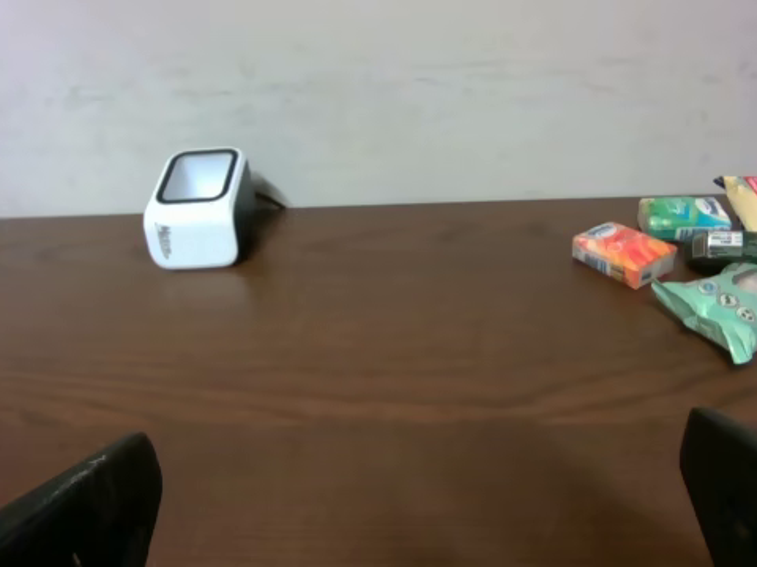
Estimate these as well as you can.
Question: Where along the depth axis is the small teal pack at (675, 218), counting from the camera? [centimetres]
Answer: around 47.3 cm

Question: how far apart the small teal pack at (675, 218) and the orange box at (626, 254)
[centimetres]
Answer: around 8.8 cm

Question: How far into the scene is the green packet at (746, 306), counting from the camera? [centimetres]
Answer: around 35.3 cm

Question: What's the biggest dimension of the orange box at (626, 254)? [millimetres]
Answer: around 78 mm

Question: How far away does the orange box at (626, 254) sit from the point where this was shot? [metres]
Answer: around 0.427 m

